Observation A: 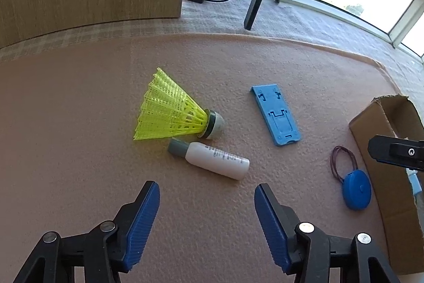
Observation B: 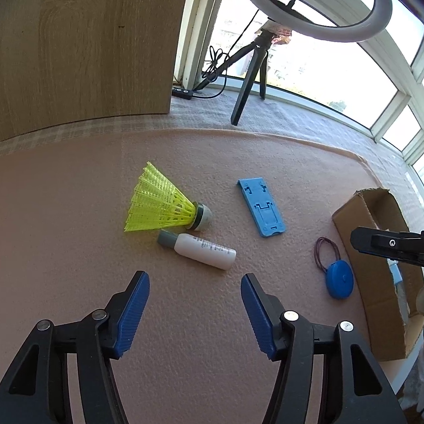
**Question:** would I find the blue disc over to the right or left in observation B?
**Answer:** right

